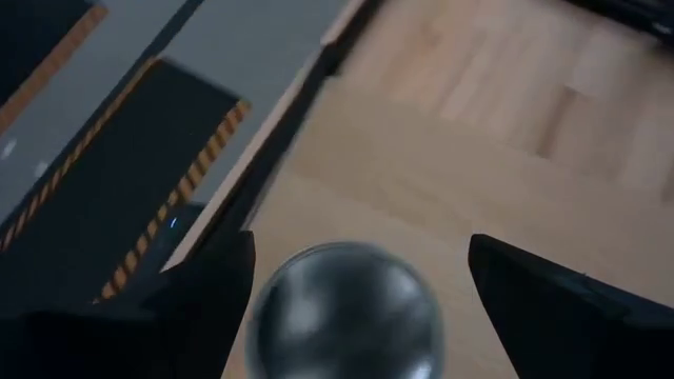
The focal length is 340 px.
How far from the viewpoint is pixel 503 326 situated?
9.0 centimetres

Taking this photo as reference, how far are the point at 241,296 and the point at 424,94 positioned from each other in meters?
0.374

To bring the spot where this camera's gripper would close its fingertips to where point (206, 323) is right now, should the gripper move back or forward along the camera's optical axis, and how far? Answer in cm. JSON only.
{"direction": "back", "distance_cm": 3.6}

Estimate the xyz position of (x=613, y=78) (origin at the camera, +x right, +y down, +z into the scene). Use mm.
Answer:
(331, -139, 407)

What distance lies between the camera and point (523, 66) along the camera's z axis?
418 mm

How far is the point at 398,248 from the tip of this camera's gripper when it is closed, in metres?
0.113

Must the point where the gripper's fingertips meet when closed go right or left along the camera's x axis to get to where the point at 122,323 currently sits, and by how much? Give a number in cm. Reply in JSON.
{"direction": "left", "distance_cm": 4.2}

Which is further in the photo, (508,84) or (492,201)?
(508,84)

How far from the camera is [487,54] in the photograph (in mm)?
425

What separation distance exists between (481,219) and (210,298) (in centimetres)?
19.1

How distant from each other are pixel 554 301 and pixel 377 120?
187 mm

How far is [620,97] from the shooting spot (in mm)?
400

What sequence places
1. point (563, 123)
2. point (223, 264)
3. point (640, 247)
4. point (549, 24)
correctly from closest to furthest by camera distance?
point (223, 264), point (640, 247), point (563, 123), point (549, 24)

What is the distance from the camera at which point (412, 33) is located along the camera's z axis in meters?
0.437

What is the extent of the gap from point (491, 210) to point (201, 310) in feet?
0.656

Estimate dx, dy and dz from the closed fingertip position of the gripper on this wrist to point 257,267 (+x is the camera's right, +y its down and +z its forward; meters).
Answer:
(-0.062, 0.029, 0.107)

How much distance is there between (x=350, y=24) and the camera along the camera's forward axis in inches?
16.72

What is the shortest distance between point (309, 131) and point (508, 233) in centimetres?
14.9

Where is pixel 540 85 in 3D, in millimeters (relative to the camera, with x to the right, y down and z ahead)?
(244, -130, 409)

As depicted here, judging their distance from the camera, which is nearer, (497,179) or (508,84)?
(497,179)

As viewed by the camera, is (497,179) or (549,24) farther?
(549,24)

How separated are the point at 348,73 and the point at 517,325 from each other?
15.13 inches

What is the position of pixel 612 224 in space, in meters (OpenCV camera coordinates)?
(0.176, 0.020, 0.218)

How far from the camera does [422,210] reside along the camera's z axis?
225 mm

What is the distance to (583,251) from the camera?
0.702 ft

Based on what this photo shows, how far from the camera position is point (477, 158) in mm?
233

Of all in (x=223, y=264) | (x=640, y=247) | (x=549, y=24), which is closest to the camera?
(x=223, y=264)
